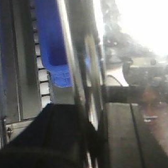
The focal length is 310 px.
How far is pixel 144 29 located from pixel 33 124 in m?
0.052

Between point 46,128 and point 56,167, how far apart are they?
0.019 m

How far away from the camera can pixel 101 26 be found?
0.109 metres

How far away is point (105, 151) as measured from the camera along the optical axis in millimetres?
87

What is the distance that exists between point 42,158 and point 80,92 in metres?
0.038

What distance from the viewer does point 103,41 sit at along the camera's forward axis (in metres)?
0.111

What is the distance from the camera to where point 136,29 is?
11.2cm

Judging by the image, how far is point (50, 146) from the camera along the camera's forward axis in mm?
87

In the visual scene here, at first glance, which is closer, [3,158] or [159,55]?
[3,158]

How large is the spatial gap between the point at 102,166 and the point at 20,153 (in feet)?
0.073

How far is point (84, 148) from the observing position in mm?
95

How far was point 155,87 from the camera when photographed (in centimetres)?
13.1

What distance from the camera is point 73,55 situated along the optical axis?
110mm

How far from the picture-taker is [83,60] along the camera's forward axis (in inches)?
4.37

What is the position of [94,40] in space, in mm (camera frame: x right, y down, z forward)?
(4, -16, 111)

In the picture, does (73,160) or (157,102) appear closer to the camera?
(73,160)

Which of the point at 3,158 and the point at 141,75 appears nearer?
the point at 3,158

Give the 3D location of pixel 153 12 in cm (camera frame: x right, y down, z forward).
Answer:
(2.6, -2.6, 11.3)

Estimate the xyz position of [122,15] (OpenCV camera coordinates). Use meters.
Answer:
(0.014, -0.024, 0.109)

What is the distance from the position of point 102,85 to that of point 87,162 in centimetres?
3.2

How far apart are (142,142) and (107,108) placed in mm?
20
